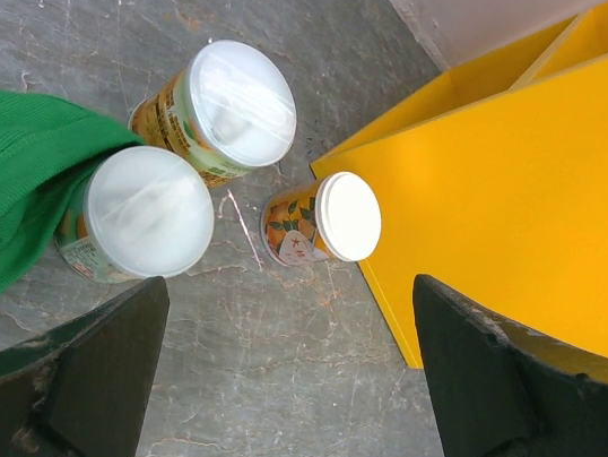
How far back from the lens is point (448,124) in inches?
12.4
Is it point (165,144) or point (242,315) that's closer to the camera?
point (165,144)
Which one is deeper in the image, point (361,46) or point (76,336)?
point (361,46)
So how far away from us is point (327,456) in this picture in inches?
14.5
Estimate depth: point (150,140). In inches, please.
10.6
